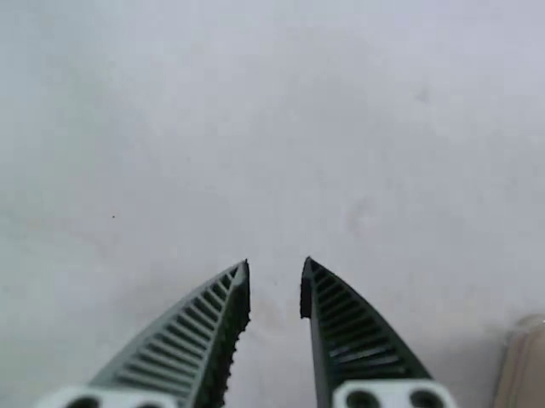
**Question:** Distance, the surface at column 339, row 154 to the surface at column 96, row 76? A rough figure will do.
**Answer:** 4 inches

**Question:** What is the depth value of the surface at column 164, row 361? A rough figure will do.
**Answer:** 3 inches

**Question:** Distance between the surface at column 230, row 23 and the surface at column 164, row 361 please
A rough figure will do.
**Answer:** 6 inches

**Question:** The surface at column 94, row 61 is how far from the camera? A rough figure will do.
**Answer:** 7 inches

**Question:** I want to know how far the surface at column 96, row 76 is from the camera. A rough figure will do.
**Answer:** 7 inches

**Question:** Let me know whether the surface at column 166, row 194 is farther from the camera than 10 inches. Answer yes or no.
**Answer:** no

**Question:** Let me check the distance from the surface at column 352, row 87 to the surface at column 166, row 194. A rough figure will do.
**Answer:** 4 inches

**Question:** The surface at column 230, row 23 — depth? A rough figure will do.
**Answer:** 7 inches

